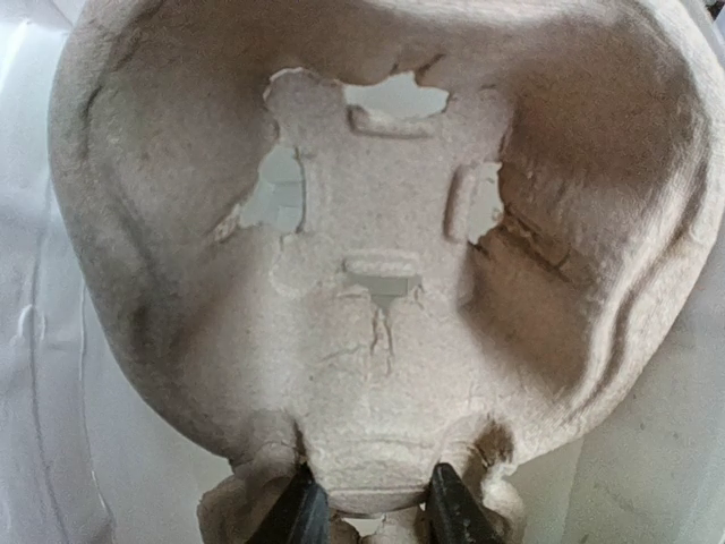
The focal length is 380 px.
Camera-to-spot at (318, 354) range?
3.4 inches.
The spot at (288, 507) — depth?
2.7 inches.
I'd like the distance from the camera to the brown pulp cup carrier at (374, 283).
3.8 inches.
